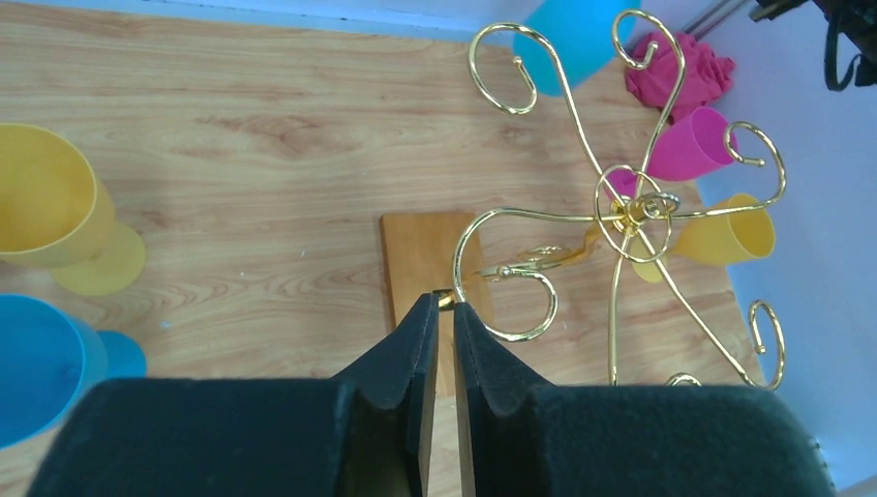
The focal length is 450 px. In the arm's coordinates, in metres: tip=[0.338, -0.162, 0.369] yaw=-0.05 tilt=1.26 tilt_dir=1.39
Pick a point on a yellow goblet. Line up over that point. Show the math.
Yellow goblet: at (59, 212)
Spot straight below the gripper: (318, 381)
Error right in the image ≈ -0.221 m
Error up in the image ≈ 0.108 m
Image right, in the arm's axes = (cos(yaw), sin(yaw)) = (cos(-0.05), sin(-0.05)) = (0.999, -0.050)
Image up, in the arm's axes = (-sin(yaw), cos(yaw)) = (0.050, 0.999)
Move = error right * image right + error up * image up = -0.221 * (0.999, -0.050) + 0.108 * (0.050, 0.999) = (-0.215, 0.119) m
New position = tip + move = (0.338, -0.162) + (-0.215, 0.119) = (0.123, -0.043) m
Length of the move = sqrt((-0.215)^2 + 0.119^2) = 0.246 m
Lined up before the move (within 0.02 m)? 0.246 >= 0.02, so no
